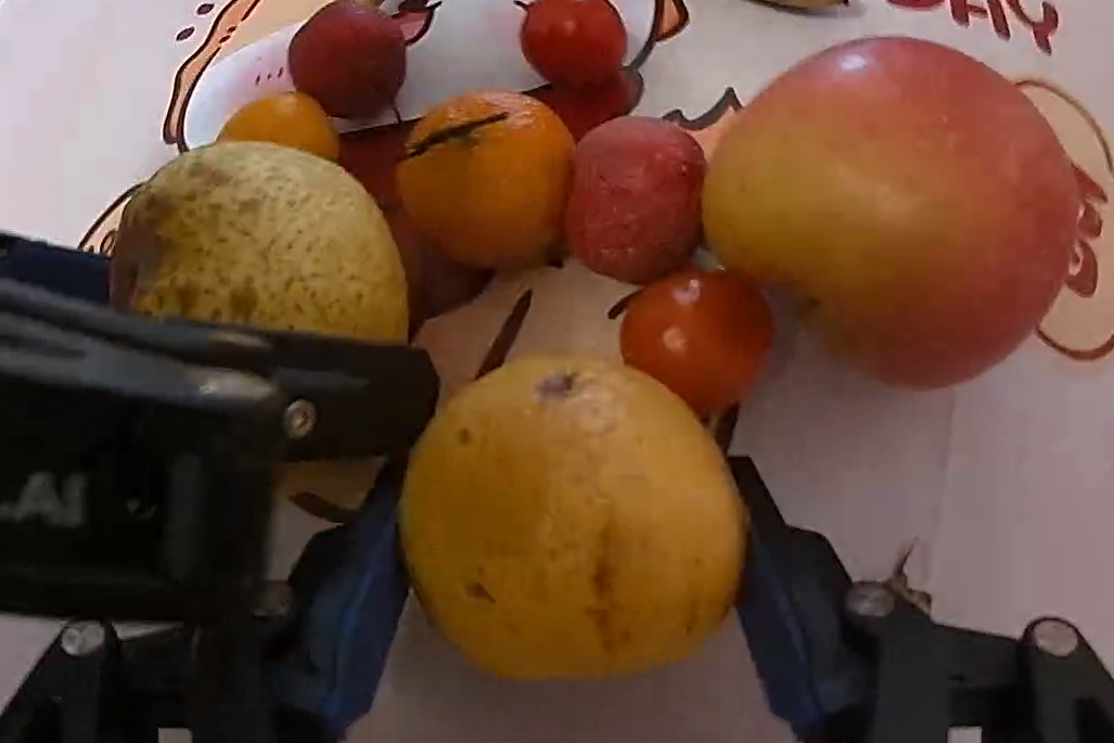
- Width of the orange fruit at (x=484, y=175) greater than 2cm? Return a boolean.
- true
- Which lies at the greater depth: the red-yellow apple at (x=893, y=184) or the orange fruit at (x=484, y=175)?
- the orange fruit
